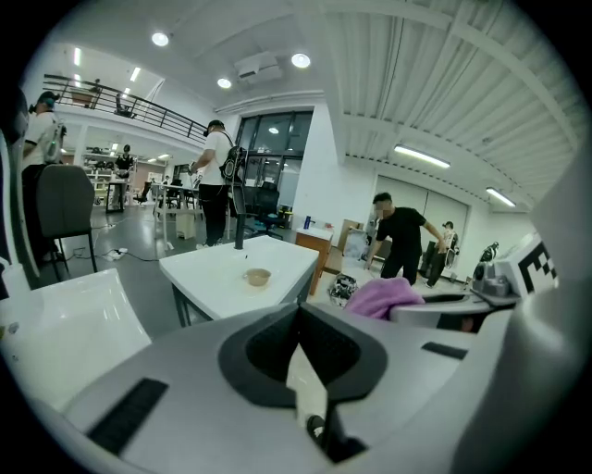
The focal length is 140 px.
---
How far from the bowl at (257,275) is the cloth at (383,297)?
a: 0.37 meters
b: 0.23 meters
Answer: a
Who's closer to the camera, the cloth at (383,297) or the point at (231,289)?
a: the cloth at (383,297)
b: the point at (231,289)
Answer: a
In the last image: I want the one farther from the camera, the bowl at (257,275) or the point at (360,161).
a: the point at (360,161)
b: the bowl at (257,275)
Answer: a
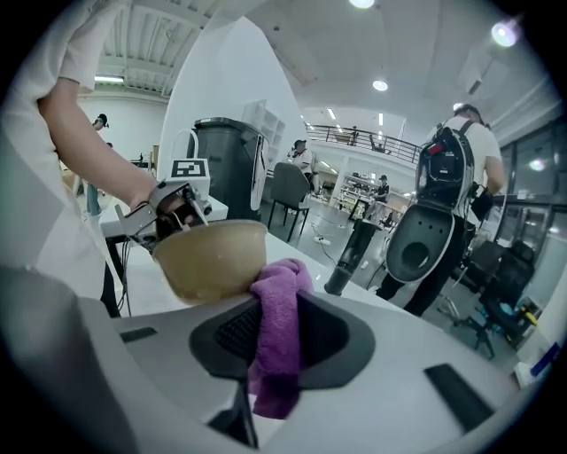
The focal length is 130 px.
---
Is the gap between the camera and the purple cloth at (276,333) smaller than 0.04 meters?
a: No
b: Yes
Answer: a
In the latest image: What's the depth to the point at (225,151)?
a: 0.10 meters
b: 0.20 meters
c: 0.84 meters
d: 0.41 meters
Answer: c
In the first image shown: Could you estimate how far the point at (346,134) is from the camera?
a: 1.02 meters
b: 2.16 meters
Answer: b
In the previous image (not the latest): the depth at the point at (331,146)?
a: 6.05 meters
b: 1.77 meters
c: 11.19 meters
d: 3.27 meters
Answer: d
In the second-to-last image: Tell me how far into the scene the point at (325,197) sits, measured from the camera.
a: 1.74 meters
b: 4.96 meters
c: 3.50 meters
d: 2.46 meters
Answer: c
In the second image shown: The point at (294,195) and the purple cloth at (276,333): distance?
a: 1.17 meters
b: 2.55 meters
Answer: a
